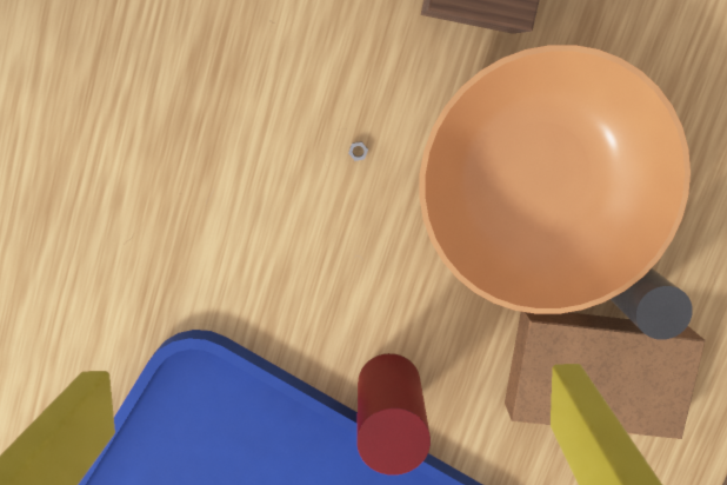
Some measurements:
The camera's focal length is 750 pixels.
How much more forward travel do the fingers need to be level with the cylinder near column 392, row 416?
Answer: 21.3 centimetres.
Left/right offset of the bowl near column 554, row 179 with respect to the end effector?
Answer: 10.8 centimetres to the right.
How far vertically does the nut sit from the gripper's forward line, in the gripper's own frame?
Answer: 2.3 centimetres up.
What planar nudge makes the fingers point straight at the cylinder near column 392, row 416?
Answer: 1.6 centimetres to the right and 10.8 centimetres down.
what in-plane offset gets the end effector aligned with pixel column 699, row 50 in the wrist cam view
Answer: 18.6 centimetres to the right and 7.4 centimetres up.
